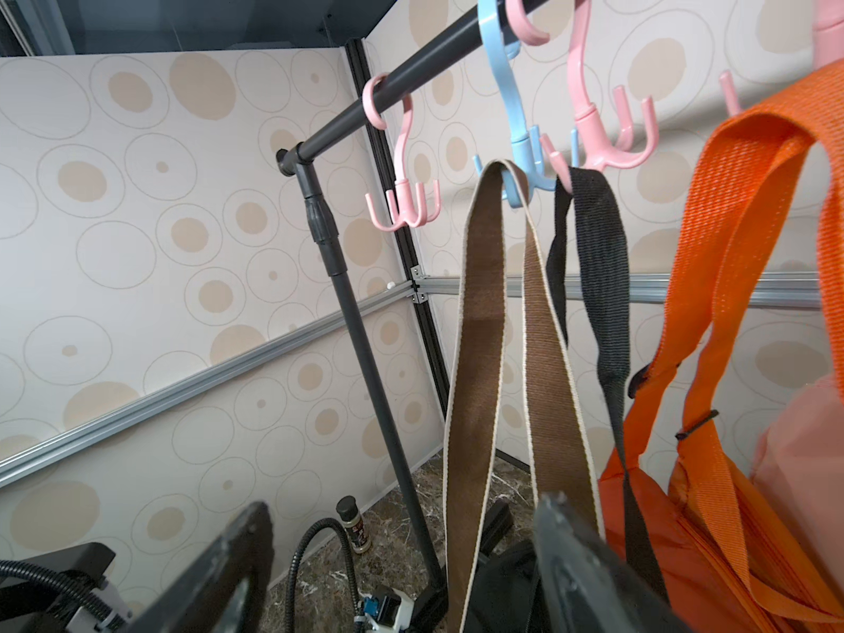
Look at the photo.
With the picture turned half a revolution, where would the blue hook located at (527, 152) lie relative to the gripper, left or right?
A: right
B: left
B
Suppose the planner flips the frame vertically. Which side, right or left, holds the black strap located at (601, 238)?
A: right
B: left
A
